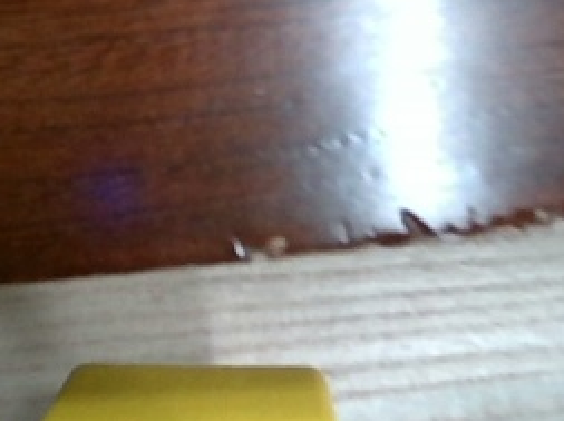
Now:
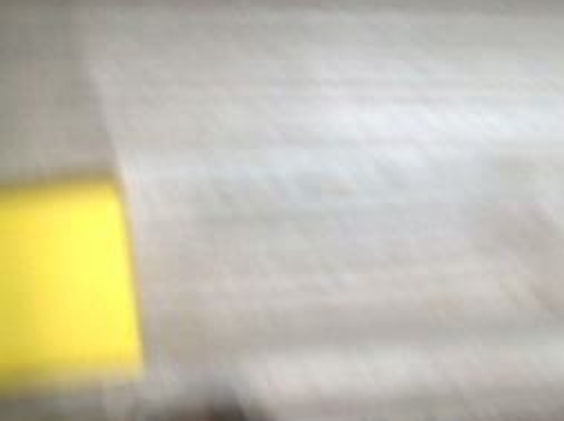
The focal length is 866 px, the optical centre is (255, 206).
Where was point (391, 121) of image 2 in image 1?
out of view
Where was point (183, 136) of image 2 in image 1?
[448, 350]
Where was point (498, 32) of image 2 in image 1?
out of view
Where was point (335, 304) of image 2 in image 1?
out of view
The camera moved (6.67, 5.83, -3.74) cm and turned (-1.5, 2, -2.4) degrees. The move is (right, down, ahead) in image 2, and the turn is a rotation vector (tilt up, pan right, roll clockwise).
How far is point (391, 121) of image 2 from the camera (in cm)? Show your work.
Match in image 1: out of view, so can't triangulate
Depth: about 28.9 cm
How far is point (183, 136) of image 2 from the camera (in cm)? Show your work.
Match in image 1: (448, 350)
Lens distortion: small
With the camera's turn undone = (448, 350) rotated by (1.5, -2, 2.4) degrees = (410, 333)
Shift in x = 410 - 183 = 227 px
Pixels from centre = 410 - 255 = 155 px
Depth = (focal length * move right - pixels from centre * move ahead) / shift = (866 * 6.67 - 155 * (-3.74)) / 227 = (5776.22 - (-579.7)) / 227 = 6355.92 / 227 = 28.0 cm
